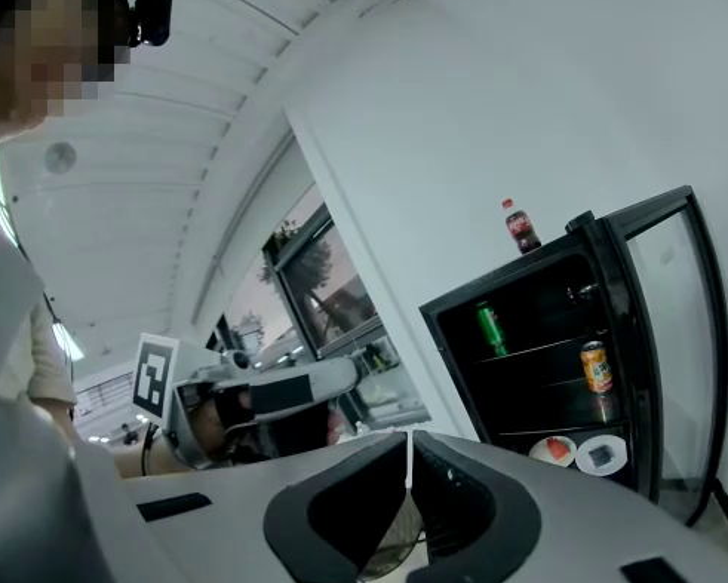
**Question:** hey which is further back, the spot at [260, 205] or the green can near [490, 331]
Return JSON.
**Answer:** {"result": "spot at [260, 205]"}

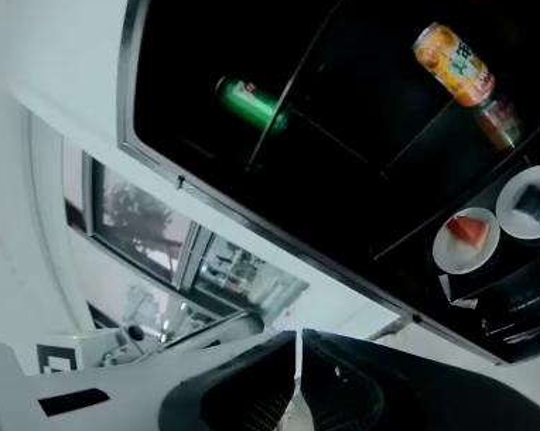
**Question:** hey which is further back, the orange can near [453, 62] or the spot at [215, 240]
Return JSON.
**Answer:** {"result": "spot at [215, 240]"}

